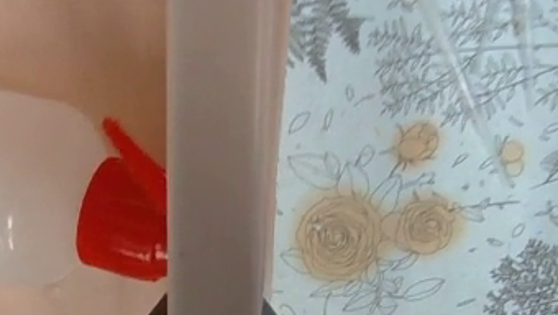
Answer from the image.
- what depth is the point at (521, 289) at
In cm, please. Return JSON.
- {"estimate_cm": 34.9}
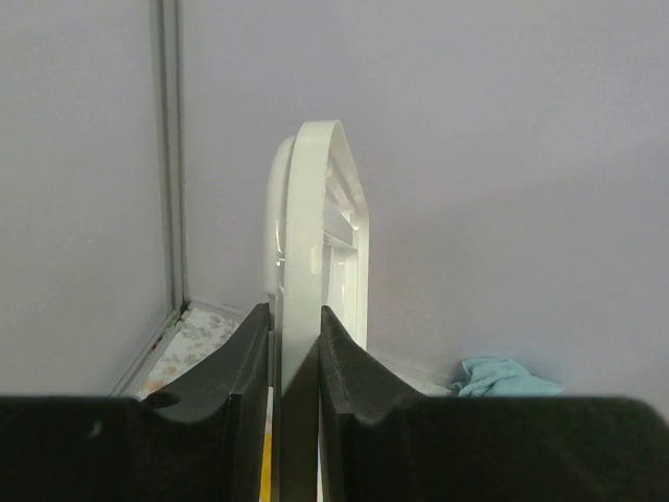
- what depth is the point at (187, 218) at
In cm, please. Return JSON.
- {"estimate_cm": 76.5}
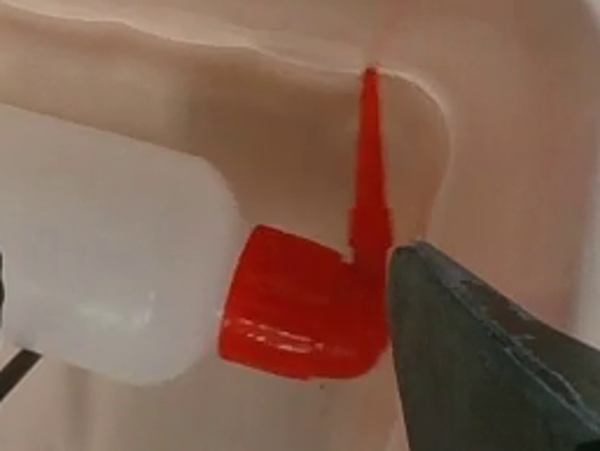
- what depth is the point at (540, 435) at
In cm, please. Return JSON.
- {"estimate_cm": 8.7}
